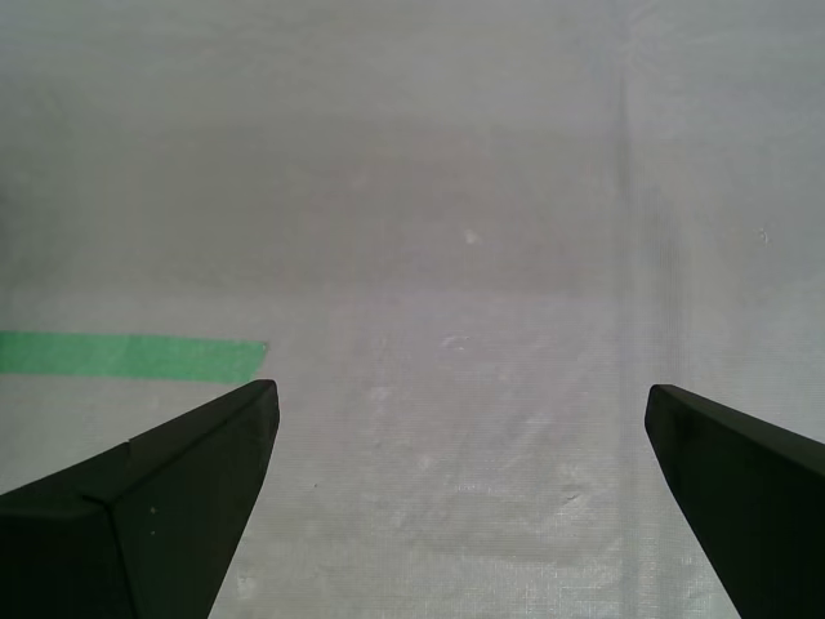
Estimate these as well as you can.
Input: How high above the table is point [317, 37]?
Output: Relative to the table, the height of point [317, 37] is 0.000 m.
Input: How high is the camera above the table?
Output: The camera is 0.222 m above the table.
